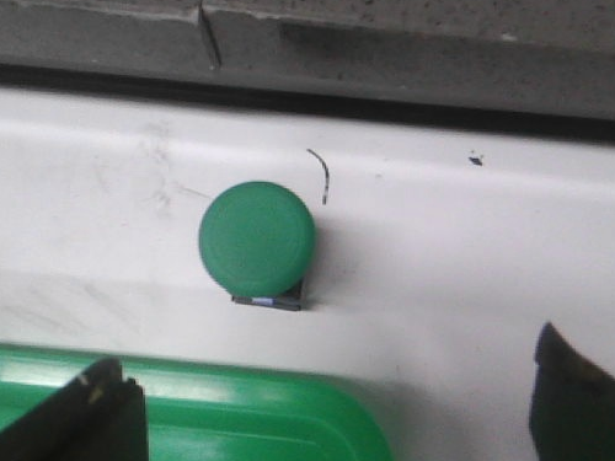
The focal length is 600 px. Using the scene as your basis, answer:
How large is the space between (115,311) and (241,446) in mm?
77

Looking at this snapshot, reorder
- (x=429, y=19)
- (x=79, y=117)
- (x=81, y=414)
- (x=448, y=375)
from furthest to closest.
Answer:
(x=79, y=117) > (x=448, y=375) > (x=429, y=19) > (x=81, y=414)

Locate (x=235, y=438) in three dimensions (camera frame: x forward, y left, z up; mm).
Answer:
(248, 29, -85)

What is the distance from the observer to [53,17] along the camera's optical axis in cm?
20.7

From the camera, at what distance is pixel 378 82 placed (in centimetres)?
22.5

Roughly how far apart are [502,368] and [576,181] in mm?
92

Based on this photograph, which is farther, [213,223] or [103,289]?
[103,289]

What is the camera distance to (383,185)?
0.905ft

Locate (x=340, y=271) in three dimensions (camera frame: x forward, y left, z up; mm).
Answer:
(265, -14, -18)

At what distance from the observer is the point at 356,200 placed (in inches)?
10.79

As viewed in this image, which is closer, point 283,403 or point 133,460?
point 133,460

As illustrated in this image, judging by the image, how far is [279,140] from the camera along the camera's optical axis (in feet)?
0.927

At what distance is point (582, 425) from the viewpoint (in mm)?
95

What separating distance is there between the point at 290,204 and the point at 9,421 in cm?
15.1

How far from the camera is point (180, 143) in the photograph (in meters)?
0.282

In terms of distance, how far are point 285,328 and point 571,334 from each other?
0.401 ft

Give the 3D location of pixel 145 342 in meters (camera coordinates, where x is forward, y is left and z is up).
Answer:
(0.255, 0.067, -0.047)

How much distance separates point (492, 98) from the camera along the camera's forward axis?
23.7 cm

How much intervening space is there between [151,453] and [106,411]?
0.161m

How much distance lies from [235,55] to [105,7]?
0.046 metres

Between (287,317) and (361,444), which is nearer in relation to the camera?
(361,444)

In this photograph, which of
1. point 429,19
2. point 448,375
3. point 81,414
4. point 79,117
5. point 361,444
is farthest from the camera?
point 79,117

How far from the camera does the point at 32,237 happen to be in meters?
0.270
